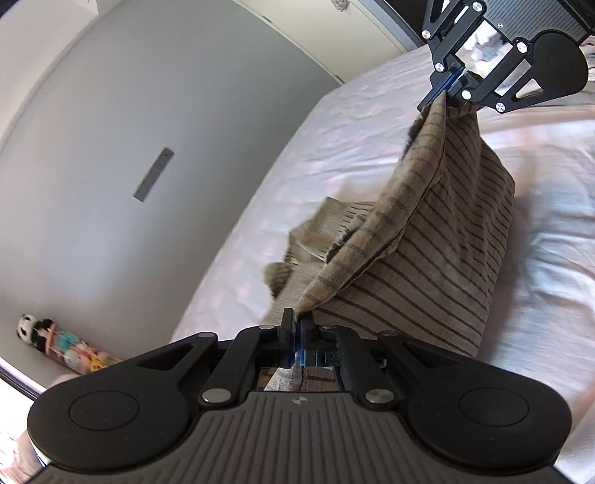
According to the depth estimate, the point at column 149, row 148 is 1.7 meters from the camera.
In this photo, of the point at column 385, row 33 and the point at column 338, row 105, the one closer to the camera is the point at column 338, row 105.
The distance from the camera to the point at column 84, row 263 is 1.6 meters.
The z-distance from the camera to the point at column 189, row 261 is 2.0 meters.
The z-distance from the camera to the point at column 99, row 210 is 1.6 meters.
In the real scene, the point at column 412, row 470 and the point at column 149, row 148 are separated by 2.2 meters, point to point.
